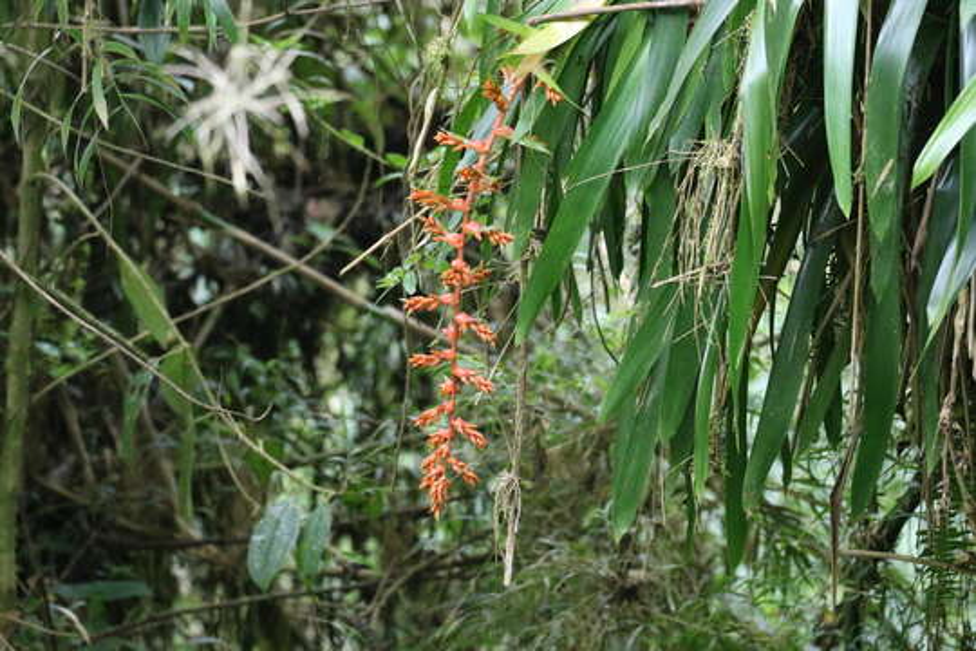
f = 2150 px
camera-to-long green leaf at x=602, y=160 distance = 274 centimeters
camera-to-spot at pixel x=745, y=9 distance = 265 centimeters
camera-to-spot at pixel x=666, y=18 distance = 275 centimeters
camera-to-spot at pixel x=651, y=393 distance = 287 centimeters
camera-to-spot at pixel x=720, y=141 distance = 272 centimeters
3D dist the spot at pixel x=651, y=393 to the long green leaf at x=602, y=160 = 33 centimeters
